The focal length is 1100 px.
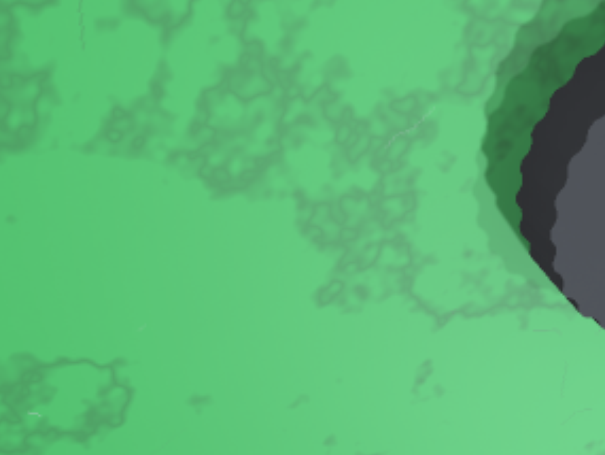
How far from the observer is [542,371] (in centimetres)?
21.5

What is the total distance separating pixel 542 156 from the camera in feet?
0.604

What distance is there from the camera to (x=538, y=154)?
0.185 meters

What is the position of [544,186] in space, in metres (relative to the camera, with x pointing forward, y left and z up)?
(0.182, -0.040, 0.007)

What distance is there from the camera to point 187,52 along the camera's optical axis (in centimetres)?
16.1

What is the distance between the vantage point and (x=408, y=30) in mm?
170

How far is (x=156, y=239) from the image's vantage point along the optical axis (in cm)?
17.5

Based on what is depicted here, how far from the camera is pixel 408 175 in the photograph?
18.3cm

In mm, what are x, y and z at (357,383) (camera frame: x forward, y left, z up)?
(203, -10, -29)

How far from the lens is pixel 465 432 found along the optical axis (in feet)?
0.715

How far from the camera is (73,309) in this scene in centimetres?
17.7
